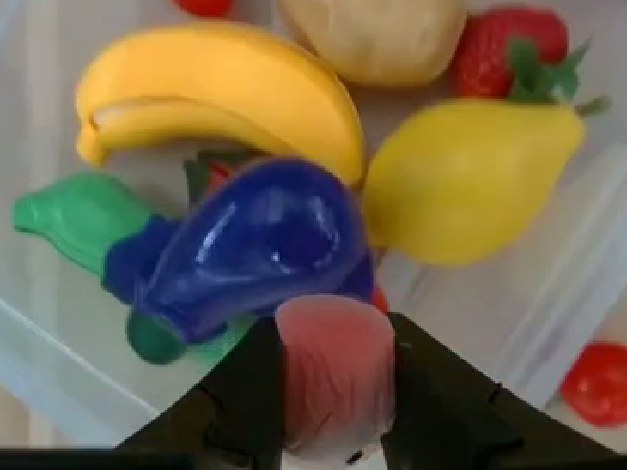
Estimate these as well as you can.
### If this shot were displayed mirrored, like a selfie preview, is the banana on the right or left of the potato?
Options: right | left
right

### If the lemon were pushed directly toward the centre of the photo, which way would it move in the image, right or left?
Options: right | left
left

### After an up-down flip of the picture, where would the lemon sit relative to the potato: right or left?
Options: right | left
right

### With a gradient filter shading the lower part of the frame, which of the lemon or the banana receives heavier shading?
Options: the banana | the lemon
the lemon

